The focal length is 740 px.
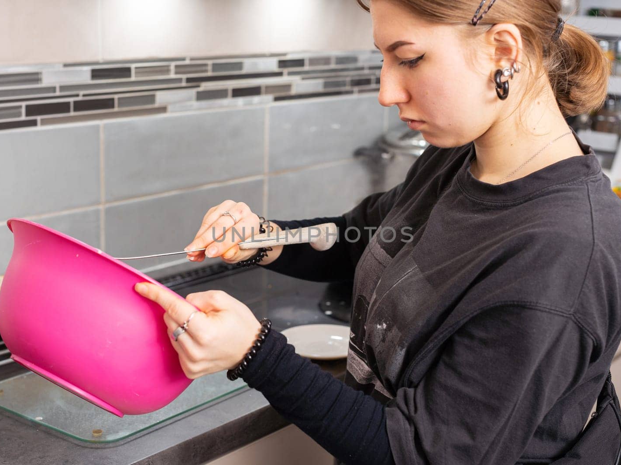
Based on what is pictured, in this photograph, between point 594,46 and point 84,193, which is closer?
point 594,46

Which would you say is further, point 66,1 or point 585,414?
point 66,1

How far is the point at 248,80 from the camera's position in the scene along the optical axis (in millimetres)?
1564

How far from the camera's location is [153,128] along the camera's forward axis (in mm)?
1414

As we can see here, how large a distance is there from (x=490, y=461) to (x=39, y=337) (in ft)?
1.53

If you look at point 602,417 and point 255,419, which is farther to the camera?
point 255,419

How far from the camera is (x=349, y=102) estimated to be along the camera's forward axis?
1.82m

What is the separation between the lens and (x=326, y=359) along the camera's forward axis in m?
1.21

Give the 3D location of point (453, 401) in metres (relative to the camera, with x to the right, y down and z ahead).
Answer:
(0.14, 0.17, 0.72)

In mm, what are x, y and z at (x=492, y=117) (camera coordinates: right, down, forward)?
(194, -122, 786)

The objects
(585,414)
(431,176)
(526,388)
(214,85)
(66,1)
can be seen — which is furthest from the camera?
(214,85)

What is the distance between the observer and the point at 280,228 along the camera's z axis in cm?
106

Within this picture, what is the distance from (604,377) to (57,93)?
0.95 meters

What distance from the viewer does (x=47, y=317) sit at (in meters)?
0.74

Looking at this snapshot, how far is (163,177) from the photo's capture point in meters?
1.46

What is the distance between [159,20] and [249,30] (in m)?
0.23

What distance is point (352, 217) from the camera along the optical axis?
1168mm

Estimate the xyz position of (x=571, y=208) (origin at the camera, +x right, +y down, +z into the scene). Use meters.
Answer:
(0.26, -0.02, 0.73)

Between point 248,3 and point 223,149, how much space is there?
304 mm

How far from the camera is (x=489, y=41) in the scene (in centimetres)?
74

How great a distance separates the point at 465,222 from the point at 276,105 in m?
0.90

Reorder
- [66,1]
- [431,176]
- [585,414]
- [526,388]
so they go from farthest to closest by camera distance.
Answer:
[66,1]
[431,176]
[585,414]
[526,388]

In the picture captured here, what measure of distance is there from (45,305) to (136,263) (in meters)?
0.73
